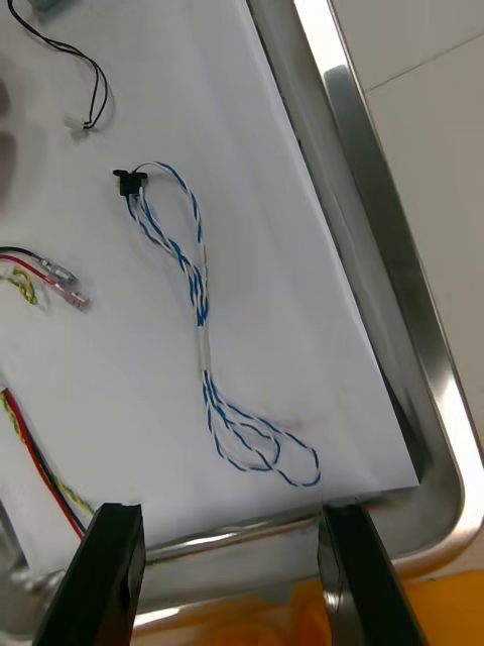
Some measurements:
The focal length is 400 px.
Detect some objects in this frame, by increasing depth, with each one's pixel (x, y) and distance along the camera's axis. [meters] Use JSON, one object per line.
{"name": "metal tray", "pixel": [424, 528], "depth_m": 0.161}
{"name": "blue white wire bundle", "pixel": [249, 442], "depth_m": 0.189}
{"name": "black cable", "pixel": [38, 454], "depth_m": 0.207}
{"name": "red black wire", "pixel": [39, 461], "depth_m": 0.208}

